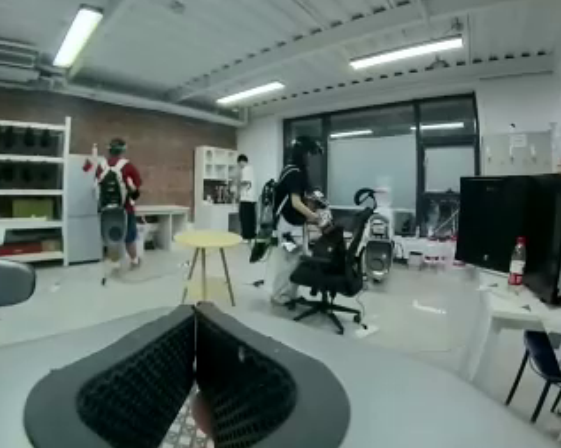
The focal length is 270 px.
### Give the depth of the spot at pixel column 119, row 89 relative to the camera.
3.39 m

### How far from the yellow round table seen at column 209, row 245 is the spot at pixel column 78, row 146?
2.90 m

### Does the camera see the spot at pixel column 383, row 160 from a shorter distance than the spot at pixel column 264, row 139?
Yes

